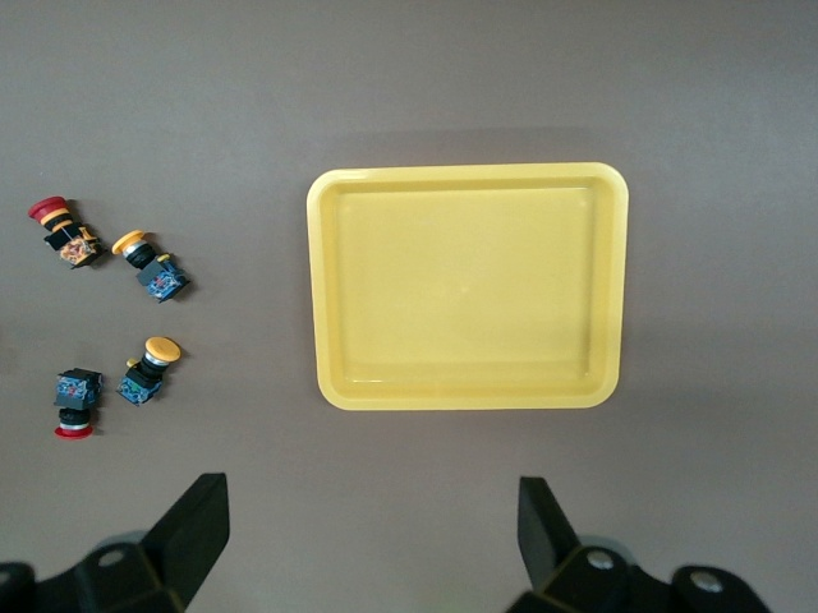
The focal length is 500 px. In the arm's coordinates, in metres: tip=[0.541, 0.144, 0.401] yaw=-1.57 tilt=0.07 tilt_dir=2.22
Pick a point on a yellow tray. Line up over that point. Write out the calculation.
Yellow tray: at (467, 281)
Where the gripper would land: (419, 304)
Offset right in the picture: about 0.054 m
Offset up in the picture: about 0.026 m
Picture right, in the arm's axes = (cos(yaw), sin(yaw)) = (cos(-1.57), sin(-1.57)) = (0.001, -1.000)
Picture up, in the arm's axes = (-sin(yaw), cos(yaw)) = (1.000, 0.001)
Move = offset right * picture right + offset up * picture up = 0.054 * (0.001, -1.000) + 0.026 * (1.000, 0.001) = (0.026, -0.054) m
Goal = tip + move = (0.541, 0.144) + (0.026, -0.054) = (0.567, 0.090) m
Length of the move = sqrt(0.026^2 + (-0.054)^2) = 0.060 m
Lined up before moving (within 0.02 m)? 0.060 >= 0.02, so no
